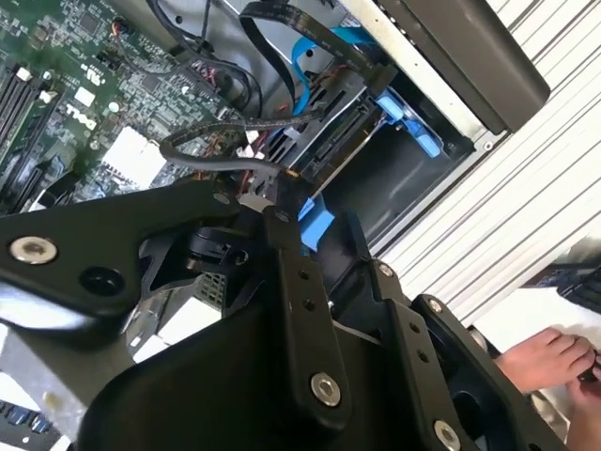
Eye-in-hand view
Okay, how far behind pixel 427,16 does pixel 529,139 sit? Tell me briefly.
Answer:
20.3 cm more distance.
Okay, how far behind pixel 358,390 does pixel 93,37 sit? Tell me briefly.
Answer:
21.9 cm more distance.
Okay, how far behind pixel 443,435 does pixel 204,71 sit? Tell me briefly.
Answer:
24.1 cm more distance.
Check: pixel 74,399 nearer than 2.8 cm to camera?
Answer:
No.
